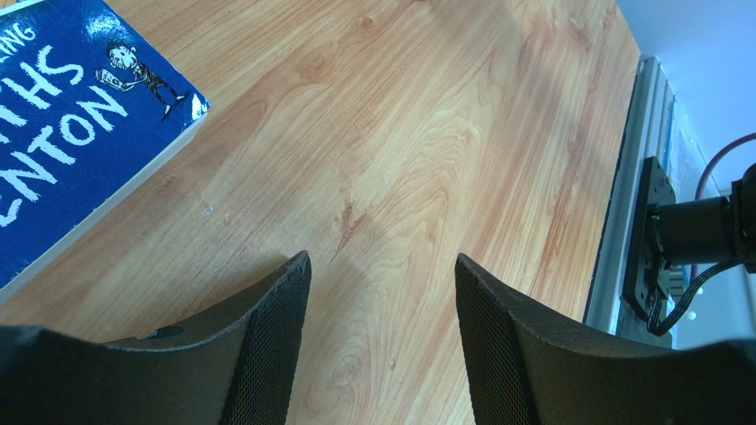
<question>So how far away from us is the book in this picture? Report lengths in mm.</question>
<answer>99 mm</answer>
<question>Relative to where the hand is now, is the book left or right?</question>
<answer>Left</answer>
